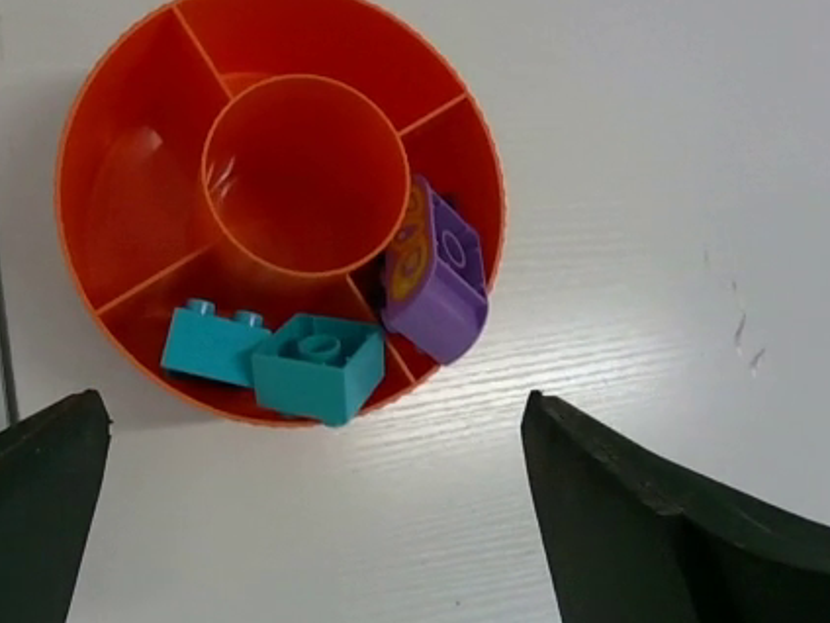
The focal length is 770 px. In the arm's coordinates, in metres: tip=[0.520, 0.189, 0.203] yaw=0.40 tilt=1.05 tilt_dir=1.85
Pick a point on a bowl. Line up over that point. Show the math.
Bowl: at (134, 44)
Spot straight below the gripper: (263, 428)
Offset right in the image ≈ -0.044 m
Offset up in the image ≈ 0.123 m
Image right, in the arm's axes = (cos(yaw), sin(yaw)) = (cos(0.40), sin(0.40)) = (0.921, 0.389)
Image up, in the arm's axes = (-sin(yaw), cos(yaw)) = (-0.389, 0.921)
Move = offset right * image right + offset up * image up = -0.044 * (0.921, 0.389) + 0.123 * (-0.389, 0.921) = (-0.088, 0.096) m
Target = tip + move = (0.520, 0.189) + (-0.088, 0.096) = (0.432, 0.285) m
Length of the move = sqrt((-0.088)^2 + 0.096^2) = 0.130 m
Lined up already (within 0.02 m)? 0.130 >= 0.02, so no
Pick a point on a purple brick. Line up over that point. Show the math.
Purple brick: at (441, 294)
Spot straight below the gripper: (263, 428)
Offset right in the image ≈ 0.050 m
Offset up in the image ≈ 0.039 m
Image right, in the arm's axes = (cos(yaw), sin(yaw)) = (cos(0.40), sin(0.40)) = (0.921, 0.389)
Image up, in the arm's axes = (-sin(yaw), cos(yaw)) = (-0.389, 0.921)
Move = offset right * image right + offset up * image up = 0.050 * (0.921, 0.389) + 0.039 * (-0.389, 0.921) = (0.031, 0.055) m
Target = tip + move = (0.520, 0.189) + (0.031, 0.055) = (0.551, 0.244) m
Length of the move = sqrt(0.031^2 + 0.055^2) = 0.063 m
Lined up already (within 0.02 m)? 0.063 >= 0.02, so no
